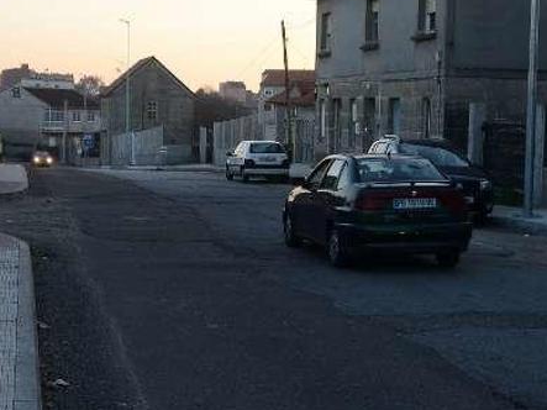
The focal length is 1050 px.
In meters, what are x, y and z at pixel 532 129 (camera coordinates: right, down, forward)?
(5.06, -1.48, 20.43)

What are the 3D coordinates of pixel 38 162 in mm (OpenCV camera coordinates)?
(-16650, -3023, 74697)

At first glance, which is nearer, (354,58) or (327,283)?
(327,283)

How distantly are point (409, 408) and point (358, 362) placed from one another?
1334mm

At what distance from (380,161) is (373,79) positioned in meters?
20.0

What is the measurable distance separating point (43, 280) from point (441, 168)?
1068cm

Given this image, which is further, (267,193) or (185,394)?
(267,193)

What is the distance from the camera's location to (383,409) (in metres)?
6.78

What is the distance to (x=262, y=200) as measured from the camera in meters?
26.4

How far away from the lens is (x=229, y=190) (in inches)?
1210

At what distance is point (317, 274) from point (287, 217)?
10.0 feet

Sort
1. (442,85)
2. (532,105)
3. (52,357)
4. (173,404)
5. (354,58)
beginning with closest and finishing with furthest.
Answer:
(173,404) < (52,357) < (532,105) < (442,85) < (354,58)

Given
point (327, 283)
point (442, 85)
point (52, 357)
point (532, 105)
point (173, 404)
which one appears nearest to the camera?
point (173, 404)

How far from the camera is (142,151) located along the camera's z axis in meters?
72.0

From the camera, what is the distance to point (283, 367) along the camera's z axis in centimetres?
797

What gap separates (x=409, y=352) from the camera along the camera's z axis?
8.47 metres

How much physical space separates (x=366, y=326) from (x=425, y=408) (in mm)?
2806

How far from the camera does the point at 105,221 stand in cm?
1991

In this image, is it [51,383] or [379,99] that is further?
[379,99]

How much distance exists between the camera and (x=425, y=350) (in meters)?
8.56

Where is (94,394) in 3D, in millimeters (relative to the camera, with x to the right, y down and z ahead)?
(-1225, 1297, 7192)

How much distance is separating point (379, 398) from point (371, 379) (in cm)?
52

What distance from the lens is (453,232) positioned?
521 inches
